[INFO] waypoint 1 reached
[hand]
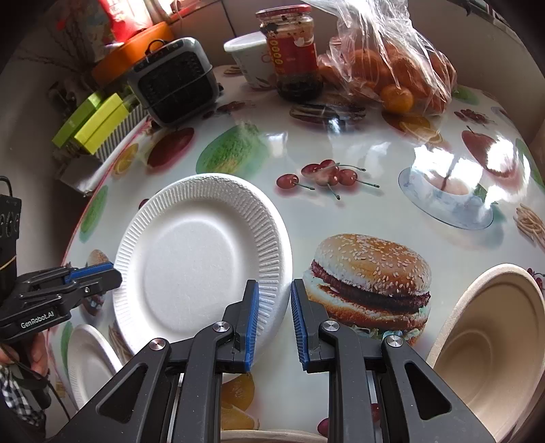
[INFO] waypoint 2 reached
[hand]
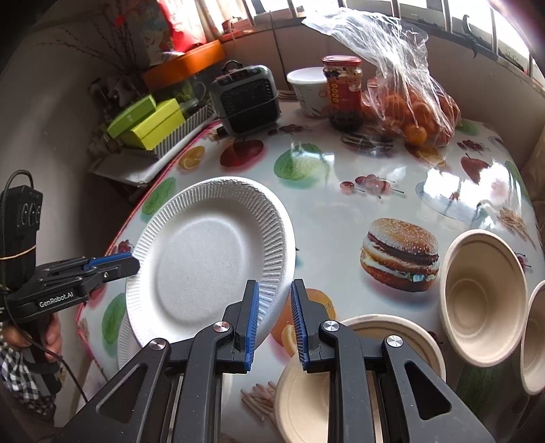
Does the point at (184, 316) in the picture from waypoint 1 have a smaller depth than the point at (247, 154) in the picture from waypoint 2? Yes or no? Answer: Yes
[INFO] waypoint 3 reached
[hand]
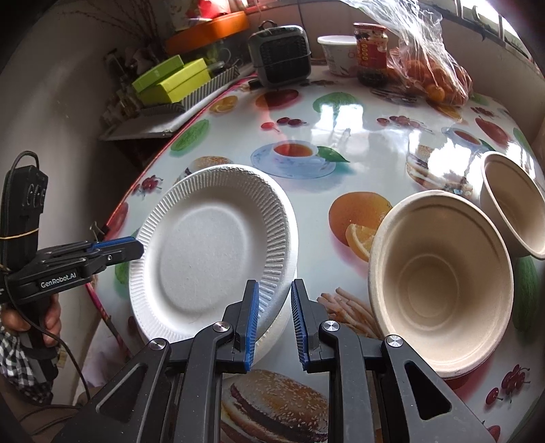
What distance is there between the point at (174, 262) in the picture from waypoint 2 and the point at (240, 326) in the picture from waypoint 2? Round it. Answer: 5 in
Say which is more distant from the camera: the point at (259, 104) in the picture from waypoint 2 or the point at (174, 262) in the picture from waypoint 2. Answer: The point at (259, 104) in the picture from waypoint 2
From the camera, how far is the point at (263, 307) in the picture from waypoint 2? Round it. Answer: 5 in
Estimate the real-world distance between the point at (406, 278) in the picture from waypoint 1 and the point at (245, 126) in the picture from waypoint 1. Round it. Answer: 9 in
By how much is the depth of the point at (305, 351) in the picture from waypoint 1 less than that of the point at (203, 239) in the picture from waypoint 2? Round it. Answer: 4 in
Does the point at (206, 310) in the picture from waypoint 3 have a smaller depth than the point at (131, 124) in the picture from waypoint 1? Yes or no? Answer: Yes
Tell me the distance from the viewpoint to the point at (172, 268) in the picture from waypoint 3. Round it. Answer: 7 in
